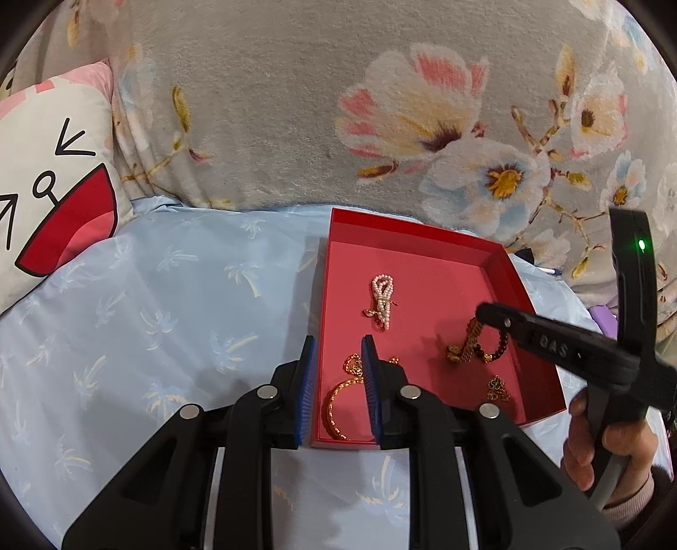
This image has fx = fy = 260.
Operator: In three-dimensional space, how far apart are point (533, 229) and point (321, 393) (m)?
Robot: About 0.460 metres
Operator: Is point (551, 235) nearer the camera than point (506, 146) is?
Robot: No
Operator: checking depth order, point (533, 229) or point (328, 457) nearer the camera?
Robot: Point (328, 457)
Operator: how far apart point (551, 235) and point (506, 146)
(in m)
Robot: About 0.233 metres
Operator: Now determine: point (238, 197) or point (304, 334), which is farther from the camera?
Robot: Point (238, 197)
